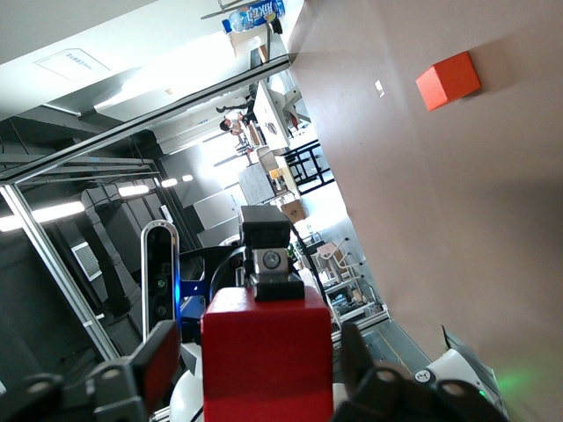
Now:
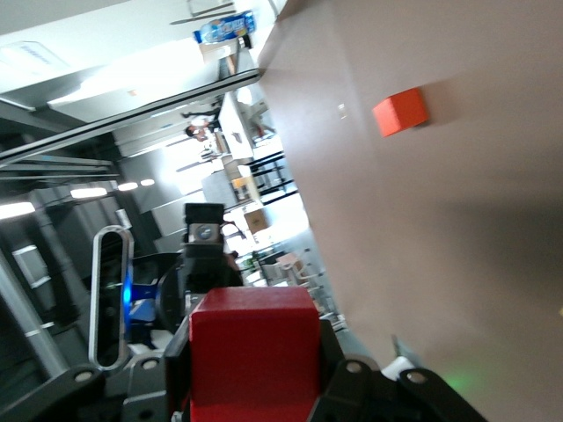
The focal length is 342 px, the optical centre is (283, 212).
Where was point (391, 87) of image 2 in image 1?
[435, 55]
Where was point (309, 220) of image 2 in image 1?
[347, 208]
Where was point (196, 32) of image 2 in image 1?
[225, 21]
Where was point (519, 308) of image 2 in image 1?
out of view
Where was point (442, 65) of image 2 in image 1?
[498, 20]
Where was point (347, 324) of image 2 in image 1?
[391, 315]
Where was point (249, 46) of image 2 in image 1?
[279, 31]
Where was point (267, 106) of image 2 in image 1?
[301, 94]
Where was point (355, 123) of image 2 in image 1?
[395, 100]
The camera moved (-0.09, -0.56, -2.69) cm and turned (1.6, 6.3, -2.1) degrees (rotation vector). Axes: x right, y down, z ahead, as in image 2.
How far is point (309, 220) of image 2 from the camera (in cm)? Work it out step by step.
Match in image 1: (347, 208)
Lens distortion: small
With the camera's turn undone = (347, 208) rotated by (-1.6, -6.3, 2.1) degrees = (309, 219)
Disparity in y = 219 - 220 = -1 px, too small to triangulate
Depth ≈ 145.9 cm
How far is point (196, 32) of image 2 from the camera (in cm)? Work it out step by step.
Match in image 1: (225, 21)
Lens distortion: small
With the camera's turn undone = (225, 21) rotated by (-1.6, -6.3, 2.1) degrees = (194, 26)
Disparity in y = 26 - 32 = -6 px, too small to triangulate
Depth ≈ 114.8 cm
